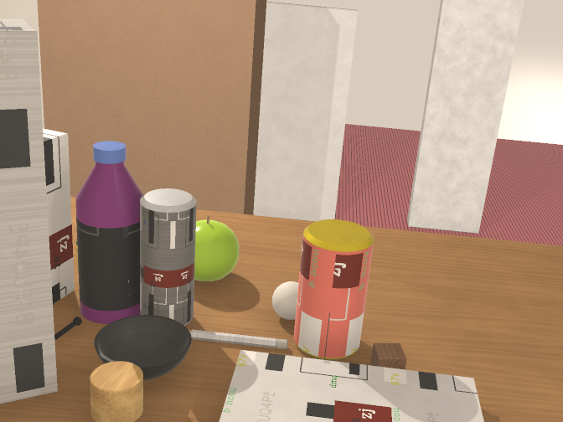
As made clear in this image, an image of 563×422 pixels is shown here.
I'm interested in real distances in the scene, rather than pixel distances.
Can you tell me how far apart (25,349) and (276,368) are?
209 millimetres

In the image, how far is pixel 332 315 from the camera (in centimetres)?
65.0

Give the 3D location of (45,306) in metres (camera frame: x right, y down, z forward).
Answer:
(-0.188, 0.076, 0.567)

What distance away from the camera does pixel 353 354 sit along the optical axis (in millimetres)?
685

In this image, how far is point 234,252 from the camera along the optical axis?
78.2 centimetres

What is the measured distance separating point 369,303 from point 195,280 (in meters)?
0.197

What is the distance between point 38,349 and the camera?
0.579 m

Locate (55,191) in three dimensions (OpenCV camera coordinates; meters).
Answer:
(-0.222, -0.019, 0.697)

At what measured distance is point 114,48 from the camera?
7.317 feet

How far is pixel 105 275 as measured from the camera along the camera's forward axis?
684 mm

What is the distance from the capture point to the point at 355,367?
0.625m

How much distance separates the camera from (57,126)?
2343 mm

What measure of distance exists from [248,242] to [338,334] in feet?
0.908

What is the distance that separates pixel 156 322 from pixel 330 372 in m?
0.173

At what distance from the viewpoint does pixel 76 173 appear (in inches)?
94.48

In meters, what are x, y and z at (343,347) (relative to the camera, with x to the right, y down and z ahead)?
(0.059, 0.129, 0.666)
